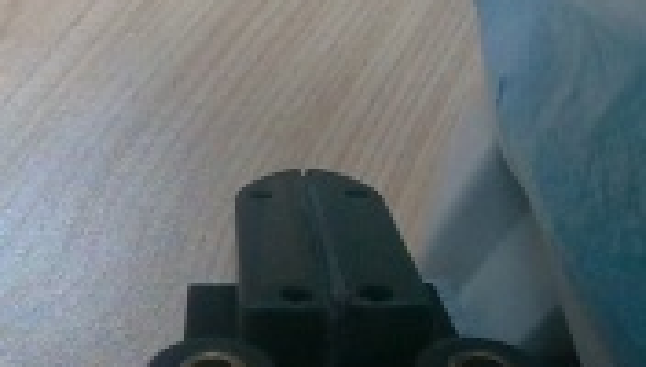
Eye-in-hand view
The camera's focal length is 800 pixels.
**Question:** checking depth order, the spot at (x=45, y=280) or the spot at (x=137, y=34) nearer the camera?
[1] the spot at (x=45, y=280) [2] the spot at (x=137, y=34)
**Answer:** 1

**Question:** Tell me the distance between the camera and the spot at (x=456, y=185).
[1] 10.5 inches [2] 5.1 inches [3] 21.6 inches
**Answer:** 2

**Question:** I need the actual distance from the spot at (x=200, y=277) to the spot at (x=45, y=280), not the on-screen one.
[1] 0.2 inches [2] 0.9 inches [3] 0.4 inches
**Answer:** 2

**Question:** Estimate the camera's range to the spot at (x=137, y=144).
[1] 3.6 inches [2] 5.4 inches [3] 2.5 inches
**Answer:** 2

